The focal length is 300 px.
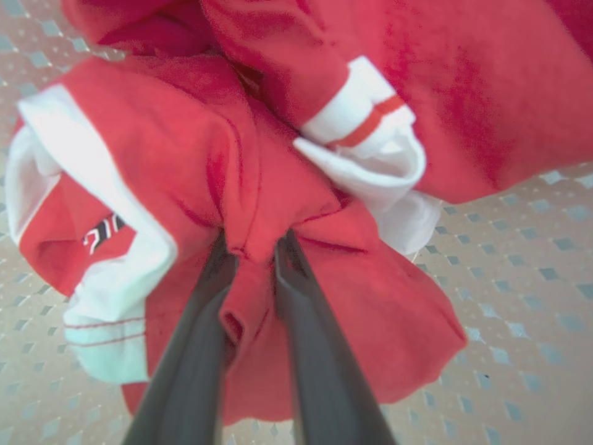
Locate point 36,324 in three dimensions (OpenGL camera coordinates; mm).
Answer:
(-145, -58, -152)

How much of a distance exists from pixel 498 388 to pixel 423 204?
75 mm

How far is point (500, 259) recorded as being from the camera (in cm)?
12.9

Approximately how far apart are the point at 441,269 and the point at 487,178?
5.5 centimetres

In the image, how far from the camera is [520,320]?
117 millimetres

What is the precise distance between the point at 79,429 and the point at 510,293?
0.672 ft

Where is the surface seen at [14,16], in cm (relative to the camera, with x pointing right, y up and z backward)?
(-10.3, 7.6, -9.2)

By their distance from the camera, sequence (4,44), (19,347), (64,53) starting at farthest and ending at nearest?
(19,347) → (64,53) → (4,44)

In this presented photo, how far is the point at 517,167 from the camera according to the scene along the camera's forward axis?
0.366ft

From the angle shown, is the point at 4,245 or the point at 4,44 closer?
the point at 4,44

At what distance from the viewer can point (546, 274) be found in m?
0.112

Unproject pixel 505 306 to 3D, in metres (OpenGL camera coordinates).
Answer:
(0.080, -0.032, -0.123)

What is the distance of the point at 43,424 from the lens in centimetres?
12.9

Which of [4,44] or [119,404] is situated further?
[119,404]

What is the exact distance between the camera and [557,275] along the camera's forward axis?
109 mm

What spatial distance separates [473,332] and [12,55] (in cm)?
21.5

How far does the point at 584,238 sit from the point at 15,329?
0.815 ft

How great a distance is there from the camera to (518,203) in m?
0.127

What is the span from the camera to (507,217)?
13.0 cm

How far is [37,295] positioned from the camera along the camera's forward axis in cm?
15.5

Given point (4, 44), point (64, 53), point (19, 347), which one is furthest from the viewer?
point (19, 347)
